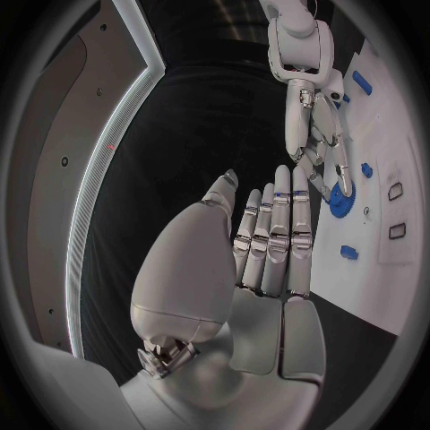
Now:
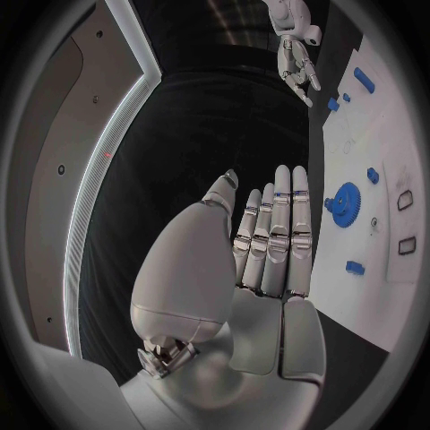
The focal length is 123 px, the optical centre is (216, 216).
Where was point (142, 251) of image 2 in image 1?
[146, 241]
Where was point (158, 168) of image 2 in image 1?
[162, 161]
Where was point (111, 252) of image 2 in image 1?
[114, 242]
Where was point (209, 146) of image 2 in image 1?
[213, 140]
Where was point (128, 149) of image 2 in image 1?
[132, 141]
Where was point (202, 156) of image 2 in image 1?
[206, 149]
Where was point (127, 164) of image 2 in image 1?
[131, 156]
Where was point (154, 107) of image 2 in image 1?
[158, 101]
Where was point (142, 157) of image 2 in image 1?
[146, 149]
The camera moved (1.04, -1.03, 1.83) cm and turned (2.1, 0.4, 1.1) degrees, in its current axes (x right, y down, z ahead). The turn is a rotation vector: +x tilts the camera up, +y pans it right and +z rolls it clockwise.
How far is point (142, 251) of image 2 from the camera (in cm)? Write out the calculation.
In image 1: (146, 241)
Lens distortion: too large to triangulate
Estimated depth ≈ 57.5 cm
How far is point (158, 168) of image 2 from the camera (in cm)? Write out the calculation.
In image 1: (162, 161)
Lens distortion: too large to triangulate
Estimated depth ≈ 67.6 cm
